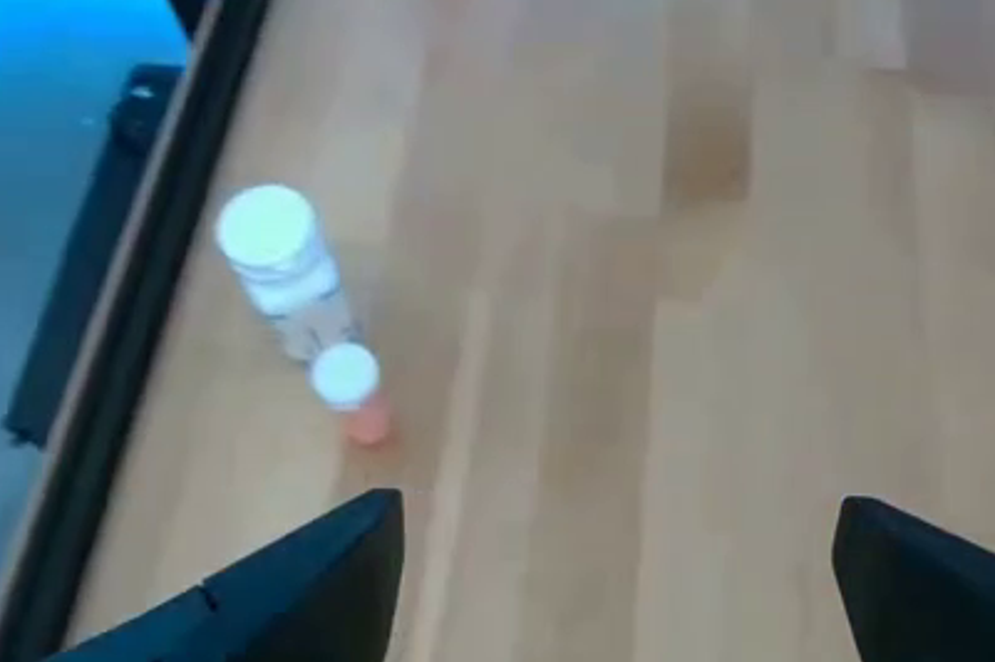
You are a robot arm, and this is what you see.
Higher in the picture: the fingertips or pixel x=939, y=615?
The fingertips.

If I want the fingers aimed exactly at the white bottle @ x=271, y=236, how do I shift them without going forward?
Left 12.3 centimeters, up 0.4 centimeters.

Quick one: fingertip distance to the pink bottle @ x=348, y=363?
23.7 centimeters.

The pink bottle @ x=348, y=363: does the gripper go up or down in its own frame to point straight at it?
Down.

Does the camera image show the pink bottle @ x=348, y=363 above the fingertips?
Yes.

